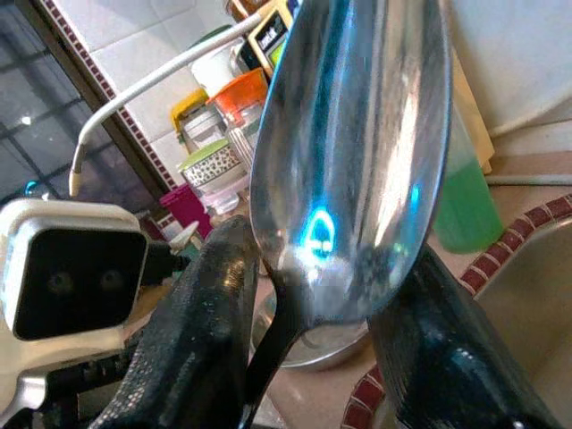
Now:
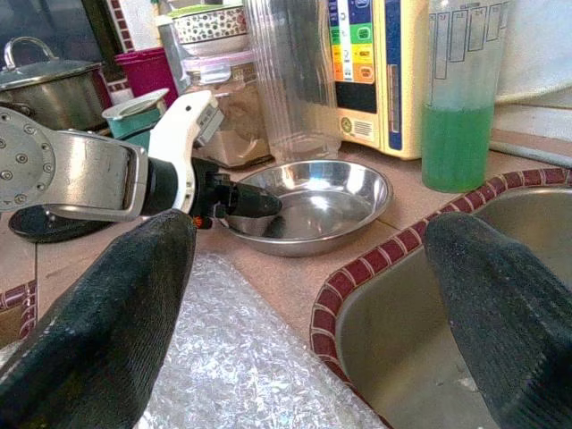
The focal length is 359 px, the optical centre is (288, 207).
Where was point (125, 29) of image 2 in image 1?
[165, 171]
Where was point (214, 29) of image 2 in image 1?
[214, 169]
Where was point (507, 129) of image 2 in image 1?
[525, 153]
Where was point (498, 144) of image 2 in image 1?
[513, 178]
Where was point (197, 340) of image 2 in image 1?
out of view
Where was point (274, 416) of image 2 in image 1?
out of view
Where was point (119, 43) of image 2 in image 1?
[164, 184]
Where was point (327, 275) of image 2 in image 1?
[352, 387]
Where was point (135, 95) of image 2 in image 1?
[182, 225]
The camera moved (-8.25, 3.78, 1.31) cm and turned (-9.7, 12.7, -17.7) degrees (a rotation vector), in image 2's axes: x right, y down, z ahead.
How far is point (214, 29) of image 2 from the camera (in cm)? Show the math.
Same point in image 1: (214, 169)
Lens distortion: small
Without the rotation = (214, 169) rotated by (9.7, -12.7, 17.7) degrees = (149, 65)
Shift in x = 149 − 214 = -65 px
Pixels from centre = 149 − 288 = -139 px
Depth = (focal length × move right − pixels from centre × move ahead) ÷ shift = (359 × (-8.25) − (-139) × 1.31) ÷ (-65) = (-2961.75 − (-182.09)) ÷ (-65) = -2779.66 ÷ (-65) = 42.8 cm
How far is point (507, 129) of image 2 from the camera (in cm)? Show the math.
Same point in image 1: (525, 153)
Lens distortion: small
Without the rotation = (525, 153) rotated by (9.7, -12.7, 17.7) degrees = (442, 157)
Shift in x = 442 − 507 = -65 px
Pixels from centre = 442 − 288 = 154 px
Depth = (focal length × move right − pixels from centre × move ahead) ÷ shift = (359 × (-8.25) − 154 × 1.31) ÷ (-65) = (-2961.75 − 201.74) ÷ (-65) = -3163.49 ÷ (-65) = 48.7 cm
